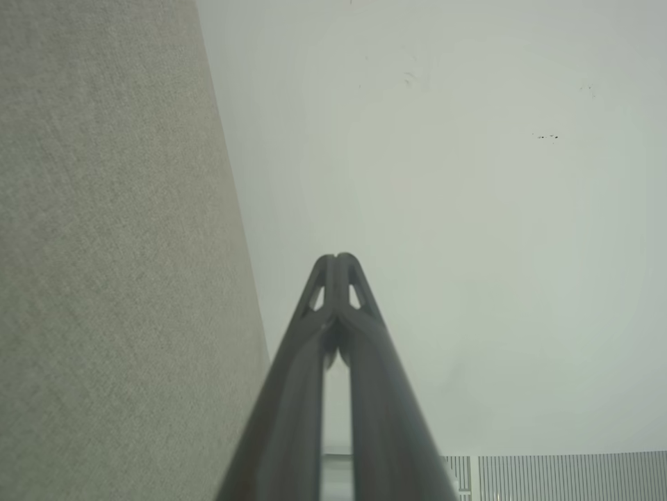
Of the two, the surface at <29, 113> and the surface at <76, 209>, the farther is the surface at <76, 209>.
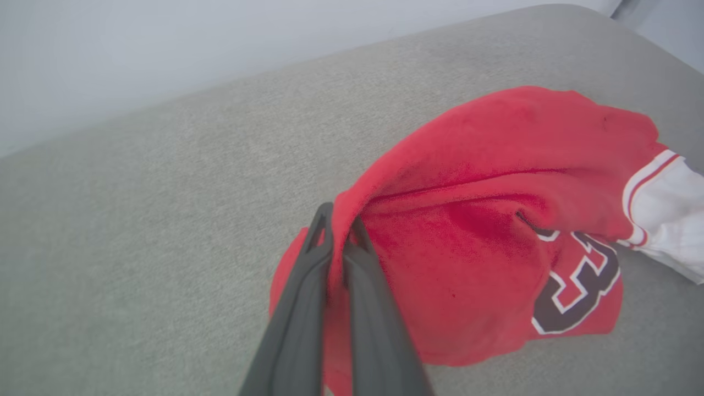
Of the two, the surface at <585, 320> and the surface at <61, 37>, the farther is the surface at <61, 37>.
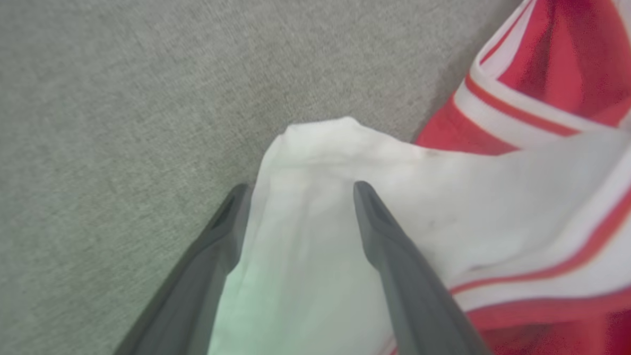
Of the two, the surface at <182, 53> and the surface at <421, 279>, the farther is the surface at <182, 53>.
